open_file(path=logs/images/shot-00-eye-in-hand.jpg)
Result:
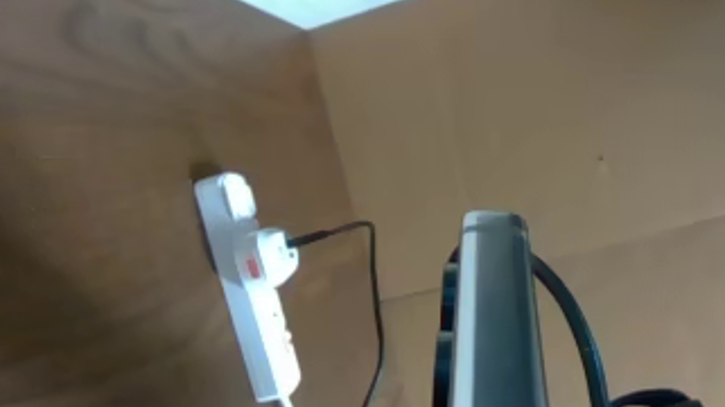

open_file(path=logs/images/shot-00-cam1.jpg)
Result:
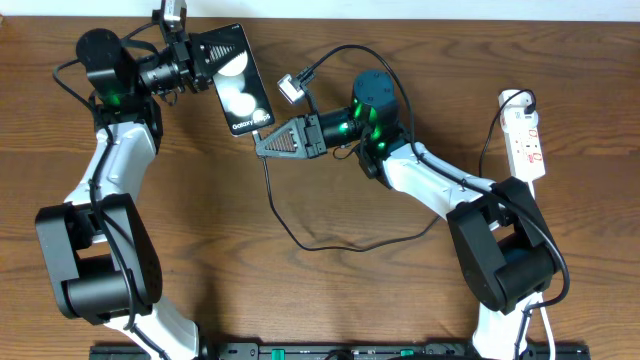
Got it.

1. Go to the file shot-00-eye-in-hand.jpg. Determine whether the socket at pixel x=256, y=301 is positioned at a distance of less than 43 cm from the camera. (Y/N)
N
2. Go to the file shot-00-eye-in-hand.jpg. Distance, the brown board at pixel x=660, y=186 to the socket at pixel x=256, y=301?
Approx. 57.9 cm
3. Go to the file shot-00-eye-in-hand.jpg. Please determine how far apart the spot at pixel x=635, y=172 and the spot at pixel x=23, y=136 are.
Approx. 74.3 cm
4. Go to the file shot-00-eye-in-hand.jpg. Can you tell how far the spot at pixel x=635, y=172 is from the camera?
Approx. 95.9 cm
